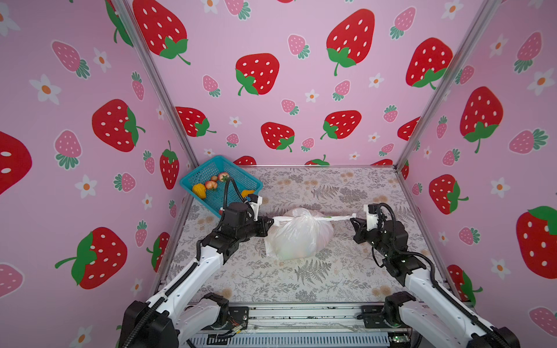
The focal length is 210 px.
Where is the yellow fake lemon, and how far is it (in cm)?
(200, 189), 106.7 cm
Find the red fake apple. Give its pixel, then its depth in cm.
(213, 185), 109.7 cm
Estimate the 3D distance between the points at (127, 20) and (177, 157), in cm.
53.9
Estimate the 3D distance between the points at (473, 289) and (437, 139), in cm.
61.8
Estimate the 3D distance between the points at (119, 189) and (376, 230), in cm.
86.9
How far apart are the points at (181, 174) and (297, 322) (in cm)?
86.0
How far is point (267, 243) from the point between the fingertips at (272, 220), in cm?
10.7
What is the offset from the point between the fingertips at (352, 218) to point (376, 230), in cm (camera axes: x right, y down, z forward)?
5.0, 2.5, -10.6
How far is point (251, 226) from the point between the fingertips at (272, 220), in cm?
13.1
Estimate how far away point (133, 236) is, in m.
0.764
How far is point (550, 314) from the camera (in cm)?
54.9
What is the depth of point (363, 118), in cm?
105.0
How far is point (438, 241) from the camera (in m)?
0.958
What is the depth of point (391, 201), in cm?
108.3
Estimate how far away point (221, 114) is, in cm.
102.6
